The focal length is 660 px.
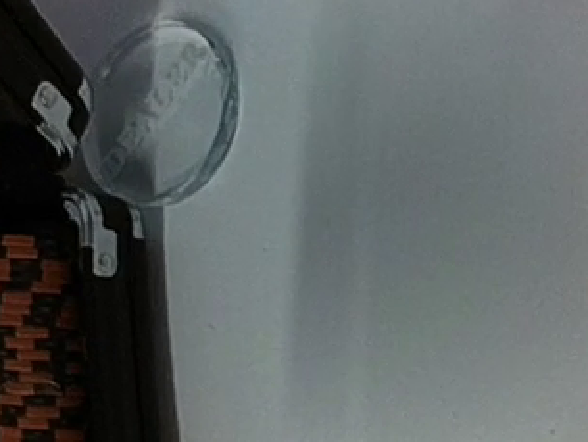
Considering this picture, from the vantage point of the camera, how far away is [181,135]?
22.2 cm

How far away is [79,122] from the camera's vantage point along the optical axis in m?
0.193

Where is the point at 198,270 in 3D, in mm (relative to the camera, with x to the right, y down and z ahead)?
(-31, 16, 215)

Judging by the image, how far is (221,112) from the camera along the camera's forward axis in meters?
0.216

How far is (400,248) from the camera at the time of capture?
18.6cm

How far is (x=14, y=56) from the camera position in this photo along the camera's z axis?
0.170m

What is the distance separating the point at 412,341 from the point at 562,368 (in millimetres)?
42

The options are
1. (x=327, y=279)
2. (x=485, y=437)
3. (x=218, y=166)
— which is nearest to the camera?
(x=485, y=437)

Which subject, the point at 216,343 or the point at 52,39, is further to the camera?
the point at 216,343

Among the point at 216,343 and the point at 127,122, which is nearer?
the point at 216,343

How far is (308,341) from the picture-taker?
196 mm

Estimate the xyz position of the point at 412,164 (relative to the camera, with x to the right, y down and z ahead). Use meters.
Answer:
(0.034, -0.016, 0.186)

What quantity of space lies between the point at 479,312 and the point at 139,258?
0.110 m

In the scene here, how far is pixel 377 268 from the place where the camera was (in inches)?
7.41

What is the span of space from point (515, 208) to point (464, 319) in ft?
0.111

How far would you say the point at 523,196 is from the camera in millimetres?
171

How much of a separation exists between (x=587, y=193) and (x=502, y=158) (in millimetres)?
25

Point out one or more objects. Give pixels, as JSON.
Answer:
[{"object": "clear round disc", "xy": [160, 110]}]
